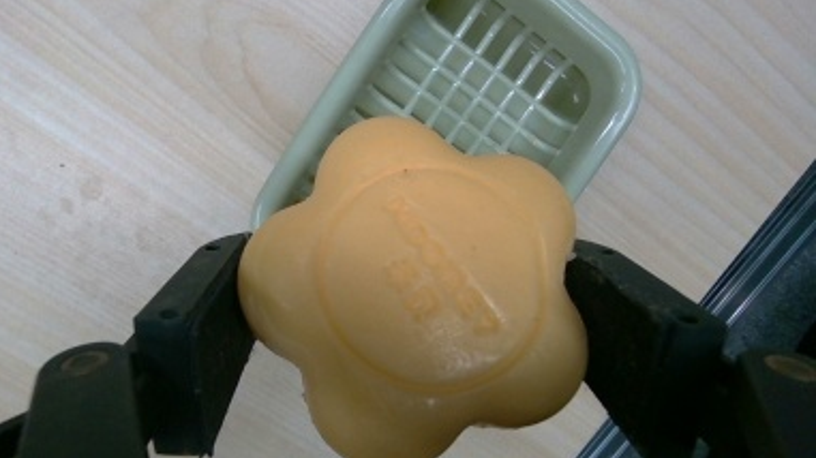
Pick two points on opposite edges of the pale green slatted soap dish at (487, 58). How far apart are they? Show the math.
Actual span ≈ 10.6 cm
Edges: (315, 106), (637, 75)
Span in pixels = √((637 − 315)² + (106 − 75)²) = 323 px
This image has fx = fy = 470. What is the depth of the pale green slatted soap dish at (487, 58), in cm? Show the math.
Distance from the camera = focal length × actual span ÷ span in pixels = 470 × 10.6 ÷ 323 = 15.4 cm
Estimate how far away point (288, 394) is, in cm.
19.0
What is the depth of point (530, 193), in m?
0.081
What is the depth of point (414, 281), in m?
0.071
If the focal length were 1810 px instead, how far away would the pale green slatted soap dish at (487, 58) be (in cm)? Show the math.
Distance from the camera = focal length × actual span ÷ span in pixels = 1810 × 10.6 ÷ 323 = 59.4 cm
